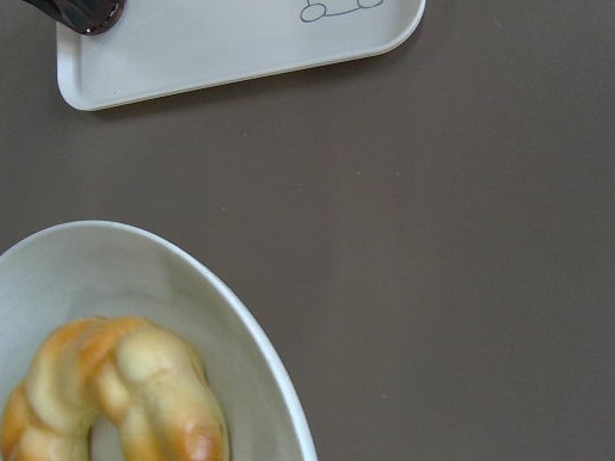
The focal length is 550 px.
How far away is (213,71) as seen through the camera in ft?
1.362

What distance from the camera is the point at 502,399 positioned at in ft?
1.061

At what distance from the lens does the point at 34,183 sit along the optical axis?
0.484 metres

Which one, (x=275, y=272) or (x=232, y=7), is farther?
(x=232, y=7)

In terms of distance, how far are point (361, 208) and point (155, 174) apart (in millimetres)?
170

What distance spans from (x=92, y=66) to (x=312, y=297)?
0.896 feet

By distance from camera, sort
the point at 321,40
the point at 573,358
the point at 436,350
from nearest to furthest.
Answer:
the point at 573,358, the point at 436,350, the point at 321,40

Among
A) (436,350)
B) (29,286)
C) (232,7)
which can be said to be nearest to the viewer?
(29,286)

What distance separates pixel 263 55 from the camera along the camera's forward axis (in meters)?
0.399

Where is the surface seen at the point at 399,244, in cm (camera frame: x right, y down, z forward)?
(5.9, 0.9, 35.4)

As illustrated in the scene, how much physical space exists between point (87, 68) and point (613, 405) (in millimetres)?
452

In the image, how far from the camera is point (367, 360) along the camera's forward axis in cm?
35.6

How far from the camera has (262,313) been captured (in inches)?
15.28

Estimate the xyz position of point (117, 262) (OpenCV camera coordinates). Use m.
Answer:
(-0.073, 0.012, 0.210)

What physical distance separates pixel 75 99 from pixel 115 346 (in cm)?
32.5

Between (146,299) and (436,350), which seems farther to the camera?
(436,350)

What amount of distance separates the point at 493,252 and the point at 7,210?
415 millimetres

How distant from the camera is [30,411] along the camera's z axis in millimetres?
214

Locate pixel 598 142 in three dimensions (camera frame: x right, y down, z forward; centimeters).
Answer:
(16.4, -4.9, 31.3)

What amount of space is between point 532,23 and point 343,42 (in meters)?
0.118

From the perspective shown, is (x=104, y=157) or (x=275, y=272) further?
(x=104, y=157)

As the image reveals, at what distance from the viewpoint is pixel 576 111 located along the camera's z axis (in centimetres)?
31.9

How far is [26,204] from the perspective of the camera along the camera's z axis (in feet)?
1.593
